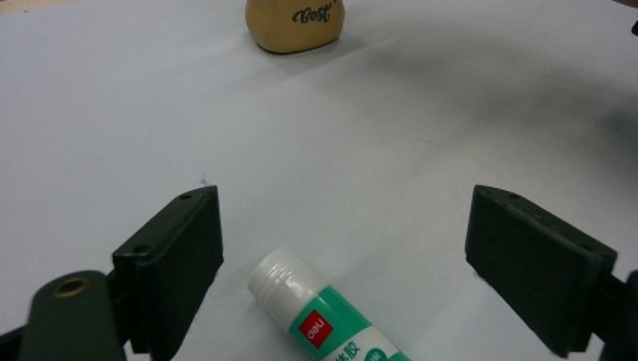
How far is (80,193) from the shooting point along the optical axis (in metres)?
0.182

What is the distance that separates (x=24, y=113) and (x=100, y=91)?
0.156 feet

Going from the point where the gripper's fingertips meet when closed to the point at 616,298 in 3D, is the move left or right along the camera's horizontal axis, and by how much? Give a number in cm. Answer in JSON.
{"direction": "right", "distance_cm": 4.8}

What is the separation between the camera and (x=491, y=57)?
28.9cm

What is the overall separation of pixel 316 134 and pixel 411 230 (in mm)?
89

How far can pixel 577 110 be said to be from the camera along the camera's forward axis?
246 mm

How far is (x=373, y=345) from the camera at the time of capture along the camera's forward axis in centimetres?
11.6

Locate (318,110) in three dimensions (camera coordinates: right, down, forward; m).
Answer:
(-0.001, -0.050, 0.235)

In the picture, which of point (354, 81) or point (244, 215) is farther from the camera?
point (354, 81)

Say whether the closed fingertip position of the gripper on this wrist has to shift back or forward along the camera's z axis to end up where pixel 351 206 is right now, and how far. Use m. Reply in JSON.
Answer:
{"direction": "forward", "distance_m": 0.070}

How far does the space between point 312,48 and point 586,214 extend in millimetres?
230

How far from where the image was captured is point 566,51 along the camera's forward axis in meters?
0.301

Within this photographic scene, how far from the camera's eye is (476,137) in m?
0.223

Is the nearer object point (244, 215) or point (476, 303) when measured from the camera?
point (476, 303)

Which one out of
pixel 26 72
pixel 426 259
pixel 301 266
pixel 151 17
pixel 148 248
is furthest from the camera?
pixel 151 17

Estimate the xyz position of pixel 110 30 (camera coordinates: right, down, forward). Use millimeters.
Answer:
(-189, -136, 293)

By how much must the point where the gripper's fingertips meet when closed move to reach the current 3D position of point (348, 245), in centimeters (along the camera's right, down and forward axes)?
(0.5, 2.6, 5.5)

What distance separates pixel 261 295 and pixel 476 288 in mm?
102

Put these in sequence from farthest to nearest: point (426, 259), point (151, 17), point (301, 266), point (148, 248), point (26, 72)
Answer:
point (151, 17) → point (26, 72) → point (426, 259) → point (301, 266) → point (148, 248)

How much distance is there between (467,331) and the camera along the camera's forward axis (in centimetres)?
14.4

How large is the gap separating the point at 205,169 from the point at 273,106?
2.78 inches

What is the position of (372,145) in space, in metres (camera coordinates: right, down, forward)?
(0.035, -0.023, 0.215)

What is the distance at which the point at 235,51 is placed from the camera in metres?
0.279

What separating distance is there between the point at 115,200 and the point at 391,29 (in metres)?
0.276

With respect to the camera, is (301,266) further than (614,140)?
No

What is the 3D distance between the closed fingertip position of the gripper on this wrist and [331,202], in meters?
0.072

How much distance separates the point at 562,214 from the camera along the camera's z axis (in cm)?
18.6
